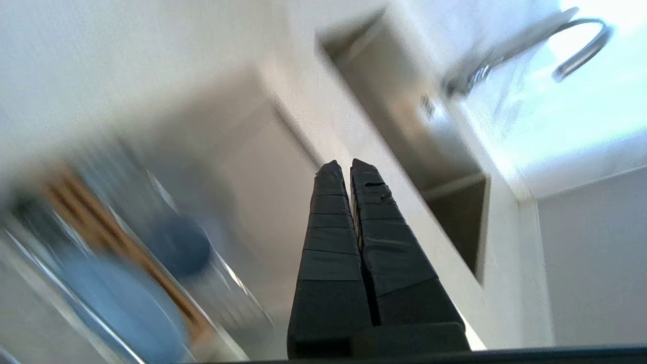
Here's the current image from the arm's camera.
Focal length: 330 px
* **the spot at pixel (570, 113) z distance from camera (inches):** 31
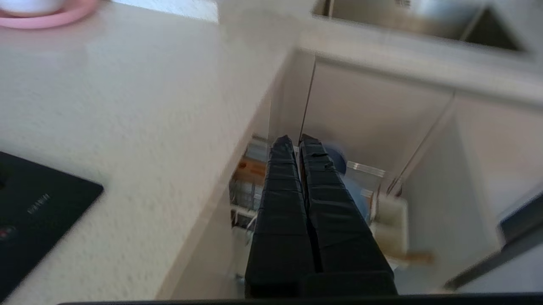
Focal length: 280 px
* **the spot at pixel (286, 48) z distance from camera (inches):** 18
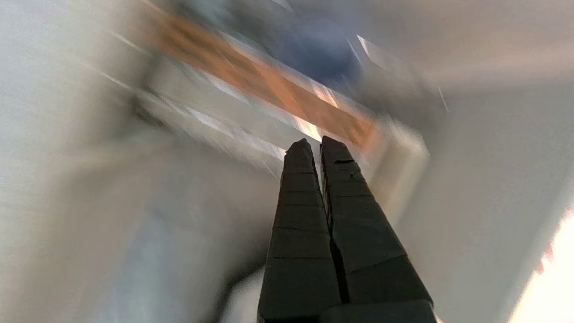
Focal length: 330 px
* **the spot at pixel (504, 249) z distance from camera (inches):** 13
